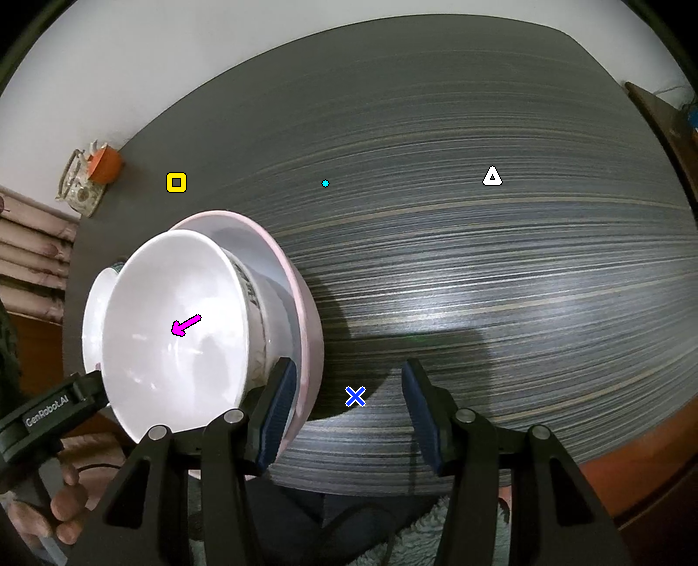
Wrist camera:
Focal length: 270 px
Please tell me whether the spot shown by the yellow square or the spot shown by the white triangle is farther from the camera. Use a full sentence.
Ranking the spot shown by the yellow square and the spot shown by the white triangle by depth, the farther comes out as the spot shown by the yellow square.
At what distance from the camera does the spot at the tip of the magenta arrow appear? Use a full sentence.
Measured from the camera, the spot at the tip of the magenta arrow is 0.181 m away.
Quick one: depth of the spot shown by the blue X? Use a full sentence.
From the viewpoint of this photo, the spot shown by the blue X is 0.175 m away.
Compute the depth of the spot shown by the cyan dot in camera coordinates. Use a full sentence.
In this image, the depth of the spot shown by the cyan dot is roughly 0.215 m.
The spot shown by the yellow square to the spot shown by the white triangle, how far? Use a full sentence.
Measured point to point, the spot shown by the yellow square and the spot shown by the white triangle are 0.355 m apart.
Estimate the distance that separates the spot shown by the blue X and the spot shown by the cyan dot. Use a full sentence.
In the real scene, the spot shown by the blue X and the spot shown by the cyan dot are separated by 0.172 m, point to point.
